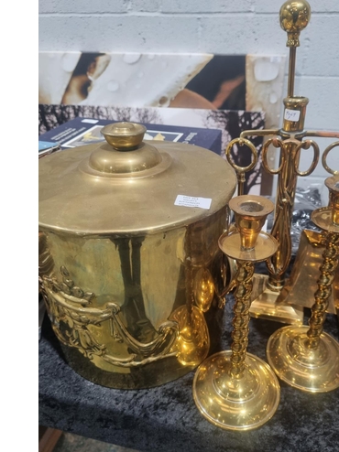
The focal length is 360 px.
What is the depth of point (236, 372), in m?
0.515
